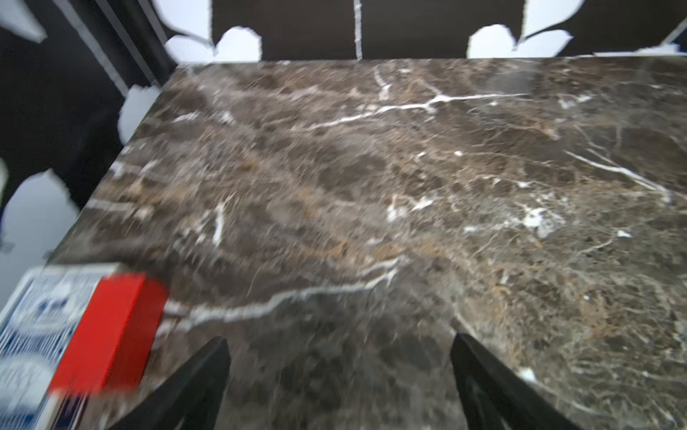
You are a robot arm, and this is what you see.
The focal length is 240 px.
Operator: State whether the red block at (108, 331) appears left or right of the gripper.
Robot: For the red block at (108, 331), it's left.
Operator: What's the forward offset of the red block at (108, 331) from the fingertips along the tool axis? Measure in mm.
Robot: About 32 mm, forward only.
